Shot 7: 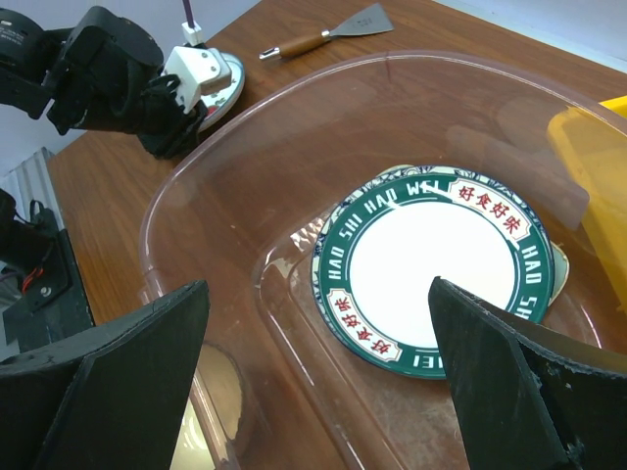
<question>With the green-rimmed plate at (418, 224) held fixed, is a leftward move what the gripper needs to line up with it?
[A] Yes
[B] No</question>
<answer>B</answer>
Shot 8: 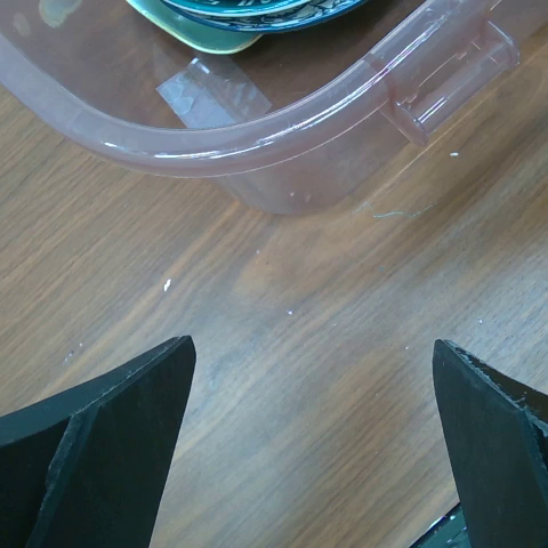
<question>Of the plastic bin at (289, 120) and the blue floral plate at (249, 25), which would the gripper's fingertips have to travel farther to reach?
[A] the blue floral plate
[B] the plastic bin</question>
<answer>A</answer>
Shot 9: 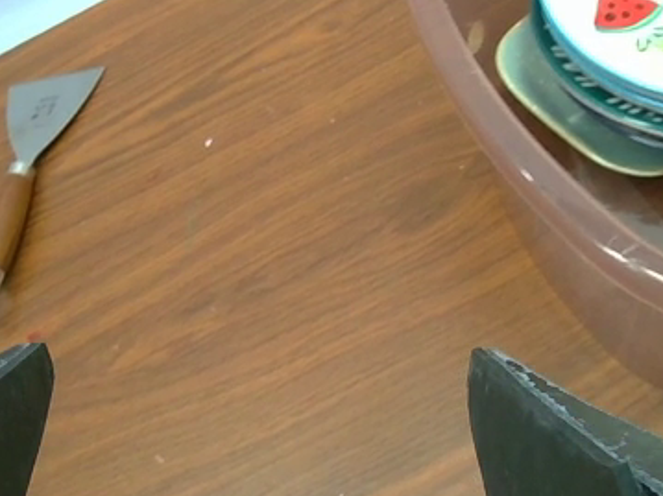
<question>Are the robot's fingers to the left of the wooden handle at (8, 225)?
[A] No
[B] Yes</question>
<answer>A</answer>
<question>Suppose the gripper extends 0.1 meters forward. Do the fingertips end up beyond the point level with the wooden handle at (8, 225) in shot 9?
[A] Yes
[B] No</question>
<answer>B</answer>
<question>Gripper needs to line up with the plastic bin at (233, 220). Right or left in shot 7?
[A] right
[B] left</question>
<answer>B</answer>
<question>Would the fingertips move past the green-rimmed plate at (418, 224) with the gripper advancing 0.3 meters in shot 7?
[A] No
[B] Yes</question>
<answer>B</answer>
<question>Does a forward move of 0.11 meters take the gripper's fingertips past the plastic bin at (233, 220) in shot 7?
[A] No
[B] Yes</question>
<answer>A</answer>
